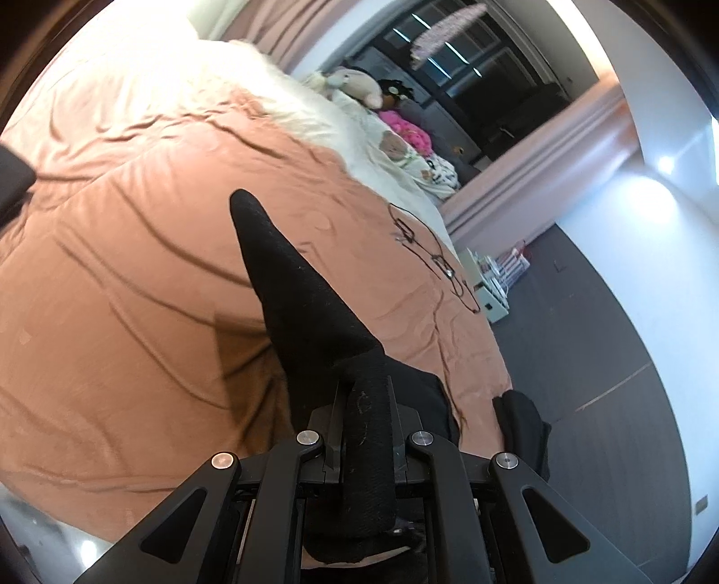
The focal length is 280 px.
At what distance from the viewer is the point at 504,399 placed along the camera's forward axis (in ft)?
2.201

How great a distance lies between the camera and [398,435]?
0.082 m

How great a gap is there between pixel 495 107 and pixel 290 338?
2.632m

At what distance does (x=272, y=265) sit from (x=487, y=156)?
103.69 inches

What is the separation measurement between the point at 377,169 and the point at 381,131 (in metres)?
0.426

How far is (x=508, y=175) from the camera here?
136.9cm

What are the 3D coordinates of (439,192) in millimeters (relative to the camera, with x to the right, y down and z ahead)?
(508, -775, 1643)

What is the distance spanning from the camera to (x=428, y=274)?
82.1cm

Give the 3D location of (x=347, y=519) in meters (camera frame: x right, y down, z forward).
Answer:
(-0.004, 0.060, 0.064)

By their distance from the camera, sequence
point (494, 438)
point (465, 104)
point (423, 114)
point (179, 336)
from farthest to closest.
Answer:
point (465, 104) > point (423, 114) > point (494, 438) > point (179, 336)

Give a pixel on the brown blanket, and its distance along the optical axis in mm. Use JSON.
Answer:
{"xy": [134, 279], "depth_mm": 237}

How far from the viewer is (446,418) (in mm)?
448

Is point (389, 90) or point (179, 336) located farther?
point (389, 90)

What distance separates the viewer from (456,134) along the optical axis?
2029mm

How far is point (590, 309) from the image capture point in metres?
1.303

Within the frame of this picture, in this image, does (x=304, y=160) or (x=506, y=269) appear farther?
(x=506, y=269)

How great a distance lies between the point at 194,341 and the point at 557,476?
175.9cm

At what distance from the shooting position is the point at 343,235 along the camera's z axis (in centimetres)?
61.1

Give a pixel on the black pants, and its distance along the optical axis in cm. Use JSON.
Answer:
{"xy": [296, 287], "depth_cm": 14.5}
